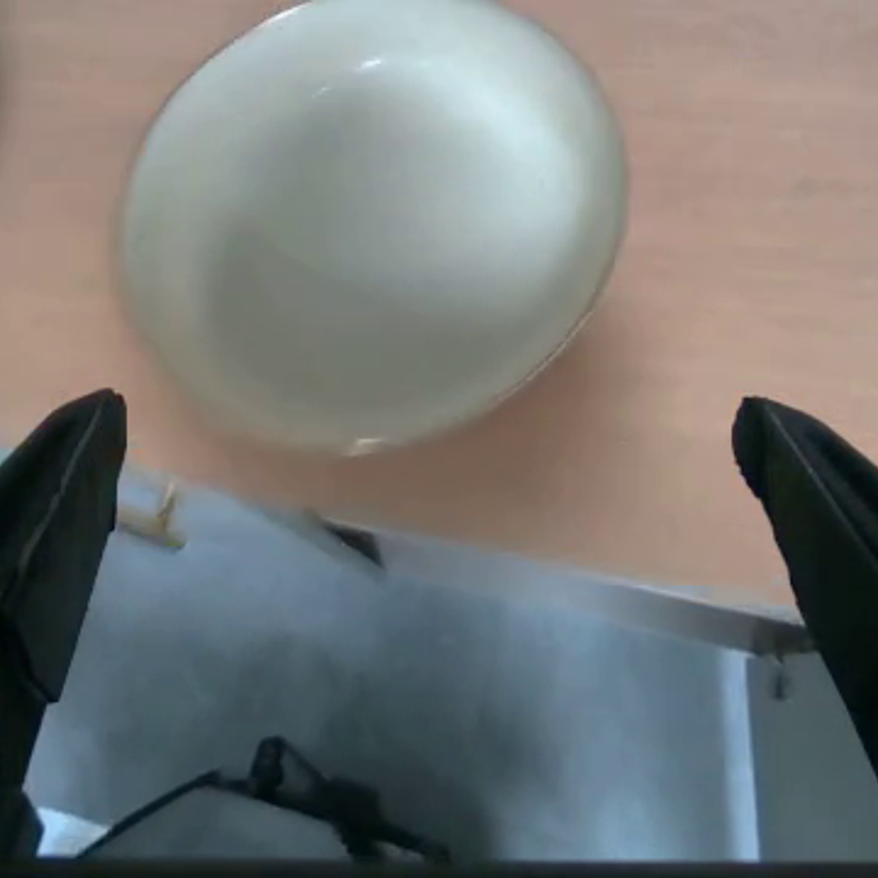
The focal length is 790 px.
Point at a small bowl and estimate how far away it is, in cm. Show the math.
Position in the image: (369, 220)
Edges: (123, 228), (623, 228)
Apparent size = 623 - 123 = 500 px
Physical size ≈ 15.7 cm
Depth = focal length × physical size / apparent size = 790 × 15.7 / 500 = 24.8 cm
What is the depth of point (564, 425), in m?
0.216
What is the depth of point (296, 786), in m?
0.818
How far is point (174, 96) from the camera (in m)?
0.260
